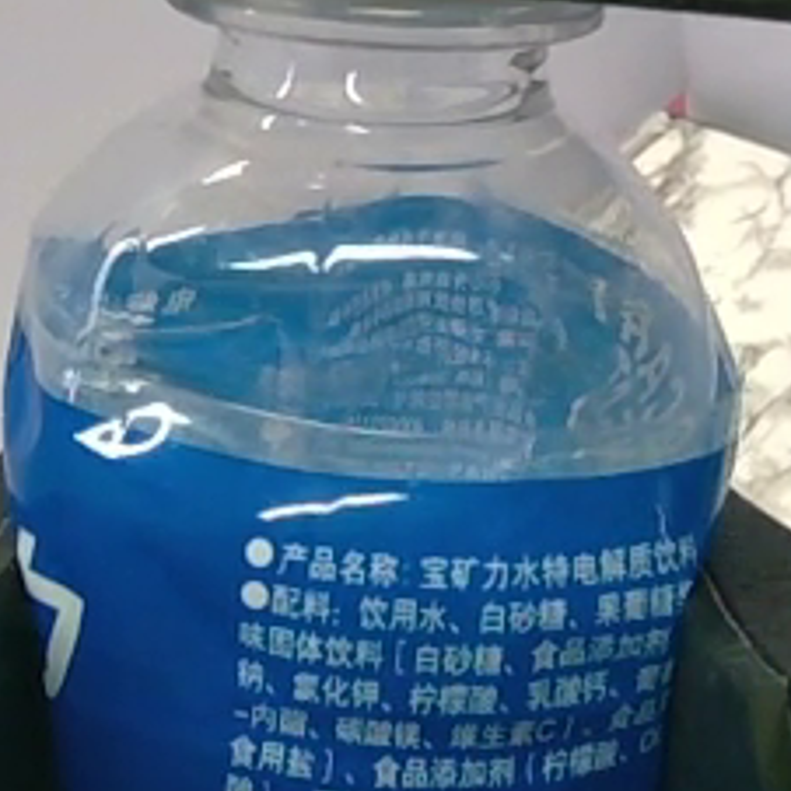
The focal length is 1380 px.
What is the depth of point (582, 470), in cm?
9.0
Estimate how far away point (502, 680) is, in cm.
8.9
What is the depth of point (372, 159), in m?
0.098
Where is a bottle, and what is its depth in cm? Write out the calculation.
Pixel: (372, 376)
Edges: (15, 518), (715, 518)
Size in the image = 715 - 15 = 700 px
Actual size ≈ 4.9 cm
Depth = focal length × actual size / size in the image = 1380 × 4.9 / 700 = 9.7 cm
